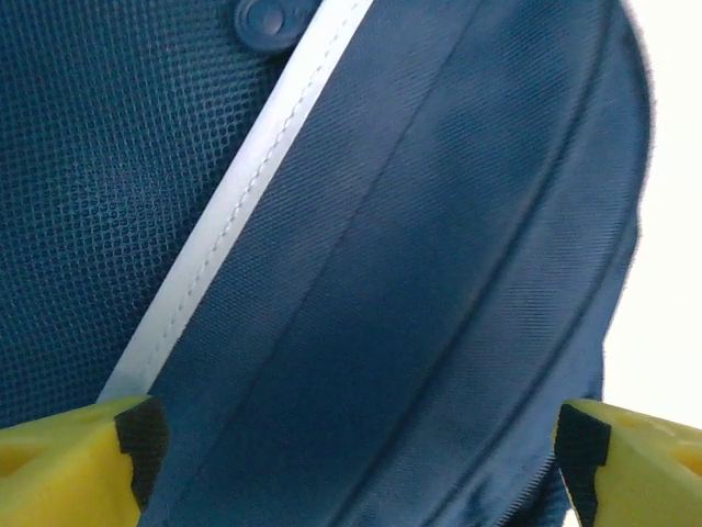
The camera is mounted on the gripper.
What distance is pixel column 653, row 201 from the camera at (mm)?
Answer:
227 millimetres.
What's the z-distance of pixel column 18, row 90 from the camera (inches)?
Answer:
3.7 inches.
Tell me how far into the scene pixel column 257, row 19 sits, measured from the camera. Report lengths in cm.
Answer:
9.3 centimetres.
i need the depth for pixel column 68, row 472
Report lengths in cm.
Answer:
6.5 centimetres.
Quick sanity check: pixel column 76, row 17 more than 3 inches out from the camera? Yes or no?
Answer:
Yes.
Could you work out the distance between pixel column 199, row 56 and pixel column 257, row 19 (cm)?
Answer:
1.6 centimetres.
